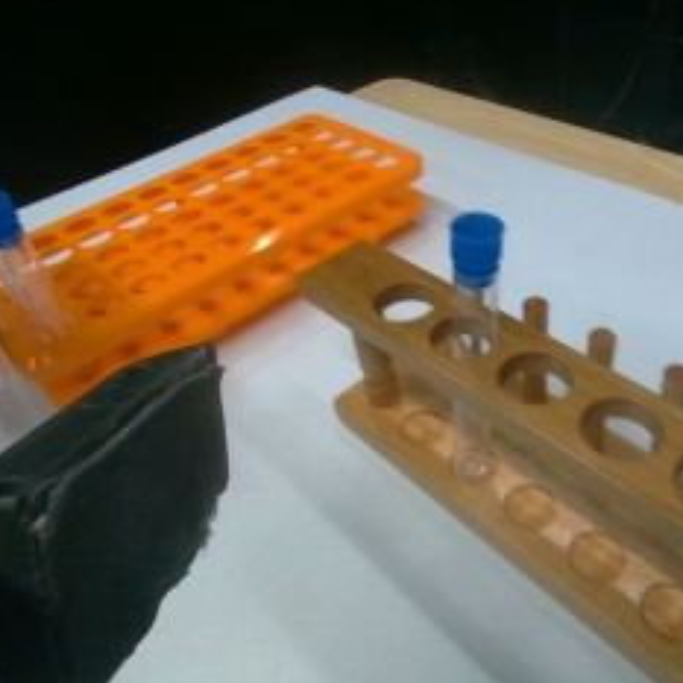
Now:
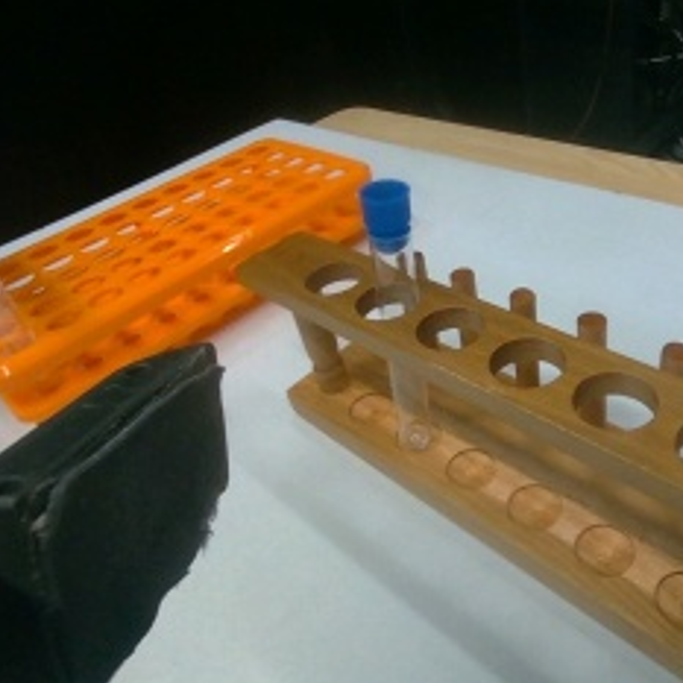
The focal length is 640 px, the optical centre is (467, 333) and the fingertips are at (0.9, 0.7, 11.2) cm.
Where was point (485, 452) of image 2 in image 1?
[544, 490]
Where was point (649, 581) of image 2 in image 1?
out of view
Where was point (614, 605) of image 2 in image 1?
[682, 676]
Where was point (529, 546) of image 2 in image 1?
[591, 600]
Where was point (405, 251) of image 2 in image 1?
[489, 290]
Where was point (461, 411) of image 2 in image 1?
[518, 443]
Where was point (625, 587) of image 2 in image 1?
out of view
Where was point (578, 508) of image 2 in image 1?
[644, 563]
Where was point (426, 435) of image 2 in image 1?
[482, 464]
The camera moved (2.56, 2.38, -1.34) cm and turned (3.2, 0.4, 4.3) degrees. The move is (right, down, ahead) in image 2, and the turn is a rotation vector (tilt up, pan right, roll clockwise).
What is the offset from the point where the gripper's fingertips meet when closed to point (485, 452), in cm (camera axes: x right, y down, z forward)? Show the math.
Match in image 1: (544, 490)
Lens distortion: small
Corrected for the turn = (544, 490) rotated by (-3.2, -0.4, -4.3) degrees = (554, 522)
Parallax in y = 522 - 452 = 70 px
Pixels from centre = 522 - 333 = 189 px
Depth = (focal length × move down - pixels from centre × move ahead) / parallax = (640 × 2.38 - 189 × (-1.34)) / 70 = (1523.2 - (-253.26)) / 70 = 1776.46 / 70 = 25.4 cm
Right of the camera = (x - centre x) × depth / focal length = (485 - 467) × 25.4 / 640 = 0.7 cm
Down from the camera = (y - centre y) × depth / focal length = (452 - 333) × 25.4 / 640 = 4.7 cm
Offset = (right, down, depth) - fingertips = (0.7, 4.7, 25.4) - (0.9, 0.7, 11.2) = (-0.2, 4.0, 14.2) cm
Is that point where the fingertips would close? no
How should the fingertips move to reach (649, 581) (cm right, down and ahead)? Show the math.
Match in image 1: out of view, so can't triangulate
Depth by eye ≈ 20.3 cm
Right of the camera = (x - centre x) × depth / focal length = (649 - 467) × 20.3 / 640 = 5.8 cm
Down from the camera = (y - centre y) × depth / focal length = (581 - 333) × 20.3 / 640 = 7.9 cm
Offset = (right, down, depth) - fingertips = (5.8, 7.9, 20.3) - (0.9, 0.7, 11.2) = (4.9, 7.2, 9.1) cm
Is that point where the fingertips would close? no
